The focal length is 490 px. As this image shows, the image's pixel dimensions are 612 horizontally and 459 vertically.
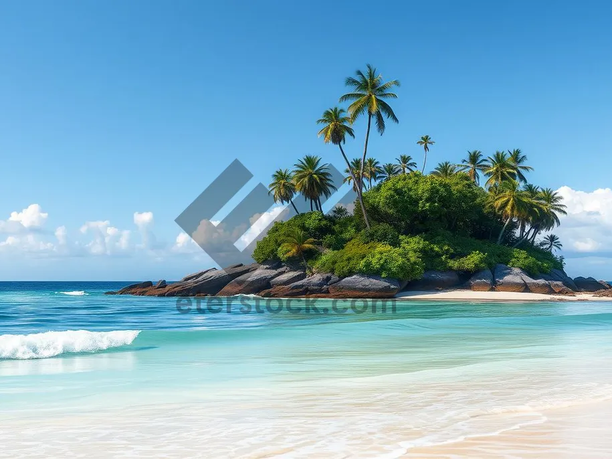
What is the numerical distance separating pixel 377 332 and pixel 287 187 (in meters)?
42.1

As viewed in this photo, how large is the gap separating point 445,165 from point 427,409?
64.0m

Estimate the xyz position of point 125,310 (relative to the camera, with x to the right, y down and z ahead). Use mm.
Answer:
(-11856, 5335, 31927)

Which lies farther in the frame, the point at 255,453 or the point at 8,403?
the point at 8,403

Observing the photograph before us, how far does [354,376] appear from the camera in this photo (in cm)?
916

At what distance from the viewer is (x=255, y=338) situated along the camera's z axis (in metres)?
16.0

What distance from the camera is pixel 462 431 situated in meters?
5.01

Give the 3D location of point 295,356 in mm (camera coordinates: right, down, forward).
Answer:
(-263, 3060, 11867)

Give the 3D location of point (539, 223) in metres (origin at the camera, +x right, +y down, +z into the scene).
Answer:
(28.15, -0.68, 61.10)

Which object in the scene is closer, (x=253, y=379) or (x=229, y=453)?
(x=229, y=453)

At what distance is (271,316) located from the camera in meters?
26.4

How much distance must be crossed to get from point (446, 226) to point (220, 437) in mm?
50428

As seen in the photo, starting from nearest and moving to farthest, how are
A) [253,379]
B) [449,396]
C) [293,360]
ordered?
[449,396], [253,379], [293,360]

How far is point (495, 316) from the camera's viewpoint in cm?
2470

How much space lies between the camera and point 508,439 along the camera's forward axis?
15.2 feet

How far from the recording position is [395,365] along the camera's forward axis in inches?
411

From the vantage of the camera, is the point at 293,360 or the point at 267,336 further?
the point at 267,336

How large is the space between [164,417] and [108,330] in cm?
1430

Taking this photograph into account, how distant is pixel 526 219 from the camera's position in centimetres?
5509

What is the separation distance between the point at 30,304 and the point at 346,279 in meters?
26.2

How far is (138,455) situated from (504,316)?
23.0 metres

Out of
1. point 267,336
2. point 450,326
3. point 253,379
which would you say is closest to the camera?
point 253,379

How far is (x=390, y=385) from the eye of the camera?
8011 mm
